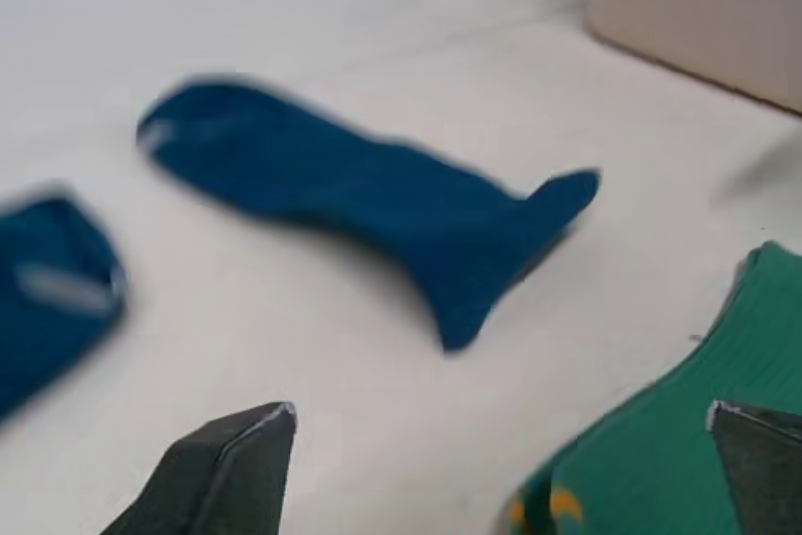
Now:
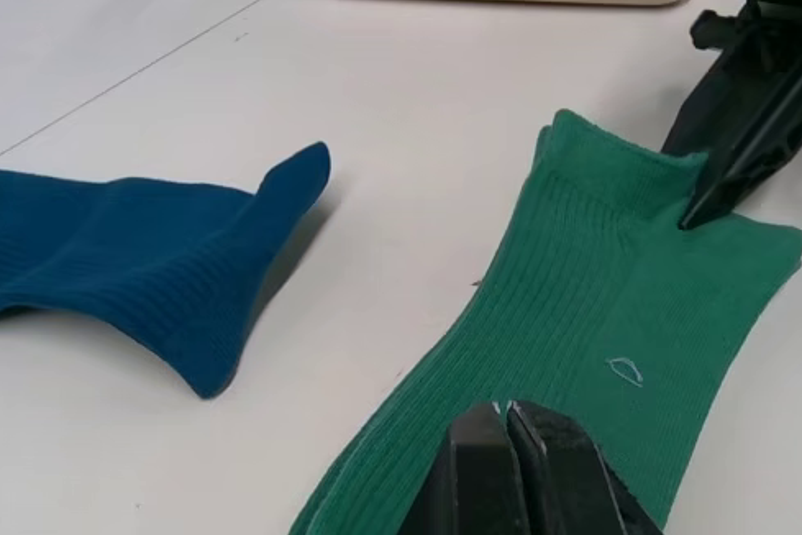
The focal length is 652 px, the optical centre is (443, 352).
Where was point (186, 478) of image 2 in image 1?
[424, 411]
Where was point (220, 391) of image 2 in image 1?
[464, 348]
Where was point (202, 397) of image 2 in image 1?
[447, 348]
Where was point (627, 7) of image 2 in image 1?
out of view
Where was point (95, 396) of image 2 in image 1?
[354, 316]
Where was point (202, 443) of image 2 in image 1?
[440, 388]
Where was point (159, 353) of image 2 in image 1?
[428, 301]
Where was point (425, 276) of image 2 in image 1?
[646, 315]
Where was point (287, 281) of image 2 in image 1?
[526, 278]
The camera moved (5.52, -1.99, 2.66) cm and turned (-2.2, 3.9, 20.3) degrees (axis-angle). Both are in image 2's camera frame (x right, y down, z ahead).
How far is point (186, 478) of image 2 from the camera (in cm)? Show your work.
Same point in image 1: (424, 411)
Lens distortion: small
With the camera's turn undone = (424, 411) rotated by (2.2, -3.9, -20.3) degrees = (398, 397)
Shift in x = 398 - 186 = 212 px
Pixels from centre = 398 - 443 = -45 px
Depth = (focal length * move right - pixels from centre * move ahead) / shift = (652 * 5.52 - (-45) * 2.66) / 212 = (3599.04 - (-119.7)) / 212 = 3718.74 / 212 = 17.5 cm
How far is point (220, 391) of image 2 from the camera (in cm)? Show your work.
Same point in image 1: (464, 348)
Lens distortion: small
With the camera's turn undone = (464, 348) rotated by (2.2, -3.9, -20.3) degrees = (413, 324)
Shift in x = 413 - 220 = 193 px
Pixels from centre = 413 - 443 = -30 px
Depth = (focal length * move right - pixels from centre * move ahead) / shift = (652 * 5.52 - (-30) * 2.66) / 193 = (3599.04 - (-79.8)) / 193 = 3678.84 / 193 = 19.1 cm
